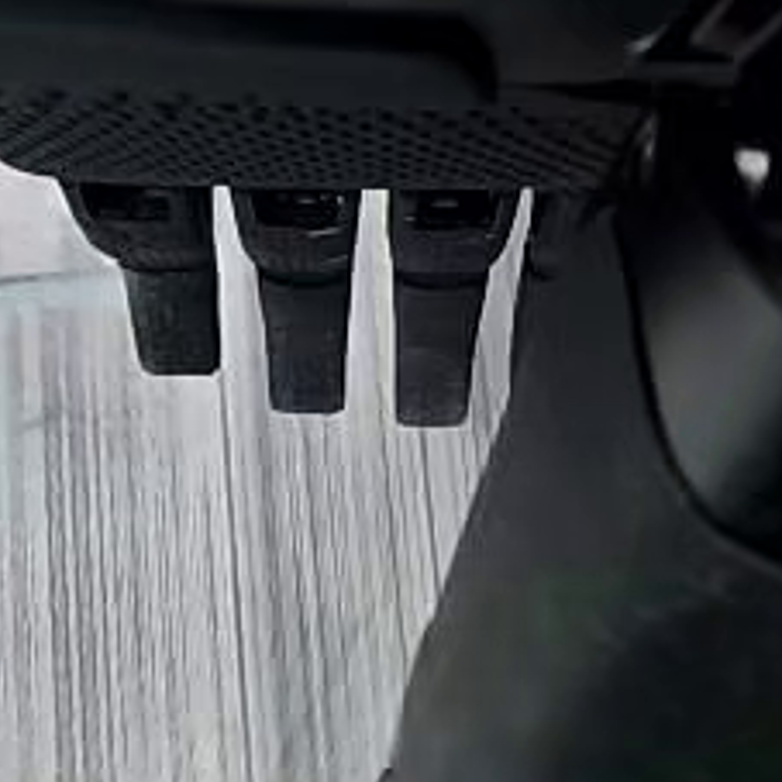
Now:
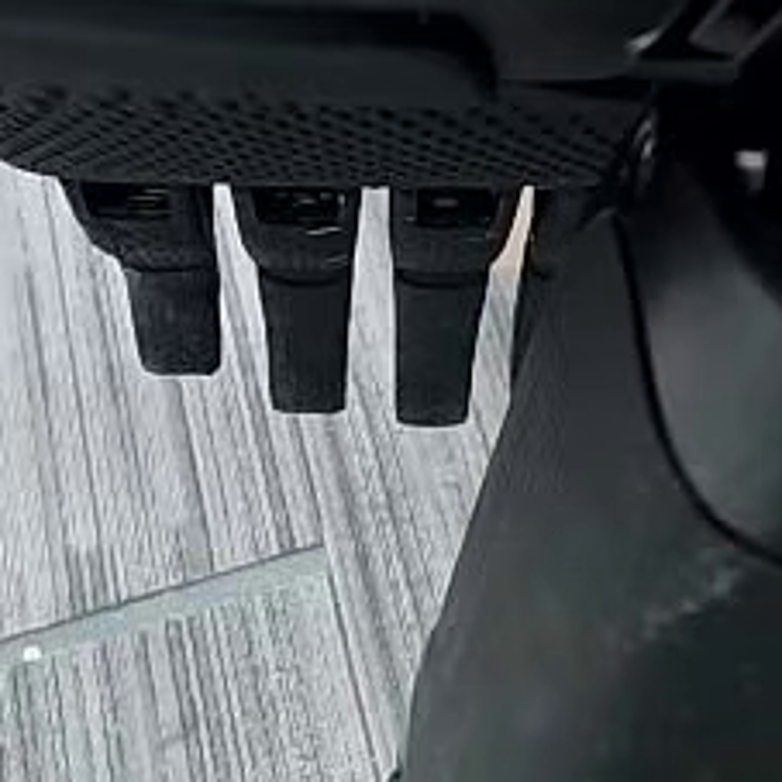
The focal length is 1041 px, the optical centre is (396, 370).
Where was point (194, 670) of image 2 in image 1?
[64, 361]
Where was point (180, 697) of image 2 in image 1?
[46, 385]
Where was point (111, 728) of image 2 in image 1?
out of view
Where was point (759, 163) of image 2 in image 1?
on the gripper
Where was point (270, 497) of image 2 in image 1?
hidden
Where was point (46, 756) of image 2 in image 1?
out of view
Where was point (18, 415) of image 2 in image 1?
out of view
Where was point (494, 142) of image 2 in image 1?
on the gripper
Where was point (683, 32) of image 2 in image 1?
on the gripper
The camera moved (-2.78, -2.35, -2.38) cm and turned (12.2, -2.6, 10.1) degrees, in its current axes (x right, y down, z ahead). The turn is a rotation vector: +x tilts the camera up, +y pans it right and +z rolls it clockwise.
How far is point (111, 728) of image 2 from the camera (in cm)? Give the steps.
Match in image 1: out of view, so can't triangulate
Depth ≈ 55.9 cm
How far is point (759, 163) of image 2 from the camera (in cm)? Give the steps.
Match in image 1: it moves with the camera, so can't triangulate
Depth ≈ 6.0 cm
